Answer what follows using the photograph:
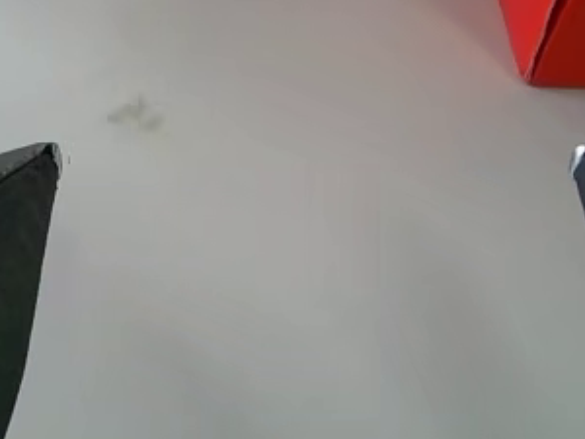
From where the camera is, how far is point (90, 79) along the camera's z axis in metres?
0.171

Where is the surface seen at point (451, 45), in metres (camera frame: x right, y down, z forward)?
(0.039, -0.043, 0.189)

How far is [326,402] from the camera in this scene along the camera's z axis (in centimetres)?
12.7

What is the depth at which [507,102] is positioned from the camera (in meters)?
0.179

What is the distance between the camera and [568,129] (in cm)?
17.5

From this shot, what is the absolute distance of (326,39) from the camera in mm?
187

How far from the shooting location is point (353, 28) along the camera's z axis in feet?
0.622

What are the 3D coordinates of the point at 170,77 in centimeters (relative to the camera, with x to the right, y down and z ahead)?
(-2.8, -3.3, 17.4)

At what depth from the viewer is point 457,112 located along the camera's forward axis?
176 mm

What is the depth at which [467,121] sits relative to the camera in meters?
0.174

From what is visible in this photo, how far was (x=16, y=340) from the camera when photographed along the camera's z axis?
3.31 inches
